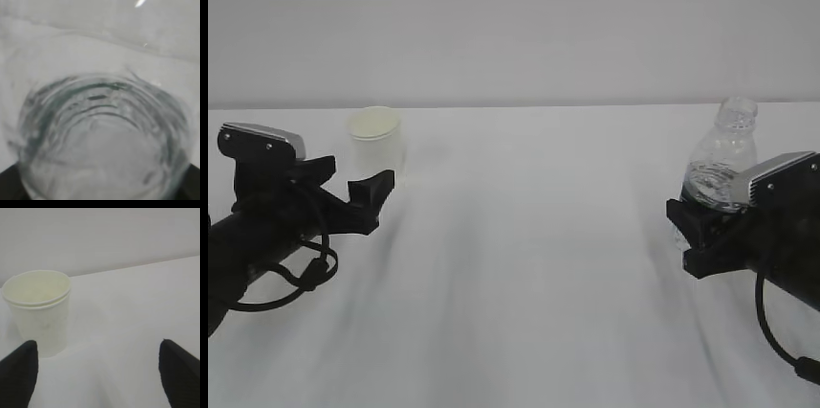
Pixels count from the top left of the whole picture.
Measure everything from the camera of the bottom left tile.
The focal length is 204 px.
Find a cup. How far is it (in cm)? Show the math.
Position in the image: (38, 312)
Endpoints: (11, 312), (67, 315)
Span in the image = sqrt((67 - 11)^2 + (315 - 312)^2) = 56 px
Physical span ≈ 5.8 cm
Distance from the camera = focal length * physical span / span in the image = 204 * 5.8 / 56 = 21.1 cm
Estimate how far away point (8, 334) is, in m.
0.284
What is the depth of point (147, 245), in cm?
47.6
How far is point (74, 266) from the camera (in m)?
0.443
